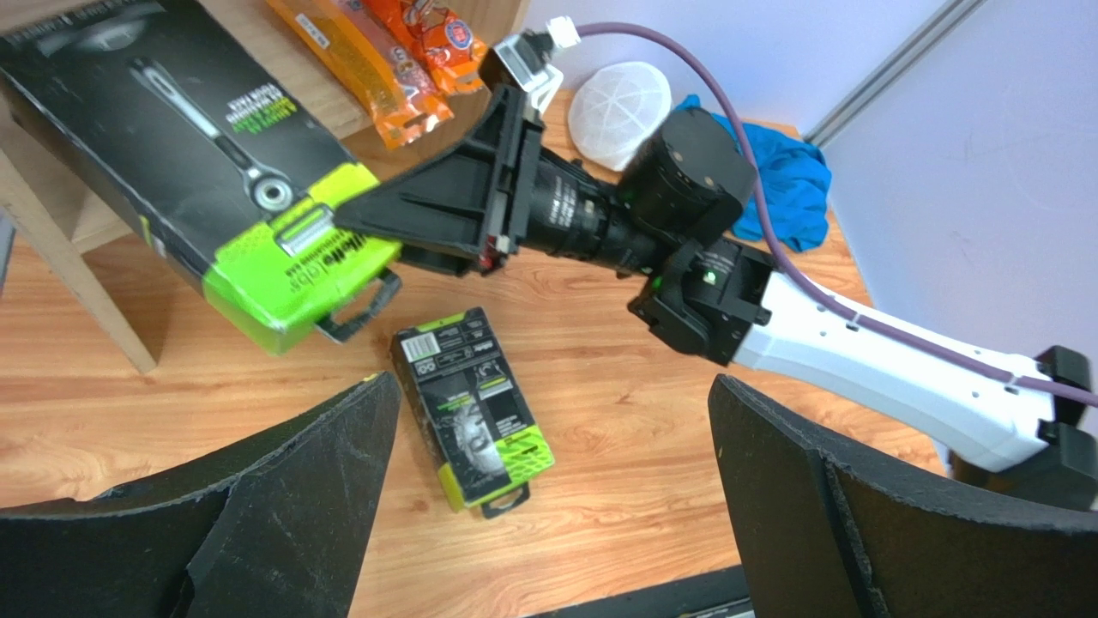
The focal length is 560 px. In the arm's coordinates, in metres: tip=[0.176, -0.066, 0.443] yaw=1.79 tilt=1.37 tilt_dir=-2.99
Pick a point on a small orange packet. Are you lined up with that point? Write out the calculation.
Small orange packet: pixel (352, 44)
Going straight down, the gripper lands at: (391, 540)
Gap right in the image ≈ -0.104 m
Gap up in the image ≈ 0.335 m
Image right, in the arm's axes = (cos(yaw), sin(yaw)) = (cos(1.79), sin(1.79)) = (-0.217, 0.976)
Image up, in the arm's axes = (-sin(yaw), cos(yaw)) = (-0.976, -0.217)
Move = gap right × image right + gap up × image up = -0.104 × (-0.217, 0.976) + 0.335 × (-0.976, -0.217) = (-0.304, -0.174) m
New position = tip + move = (0.176, -0.066) + (-0.304, -0.174) = (-0.128, -0.240) m
Distance to move = √((-0.304)² + (-0.174)²) = 0.350 m
Lined up (within 0.02 m)? 0.350 ≥ 0.02, so no
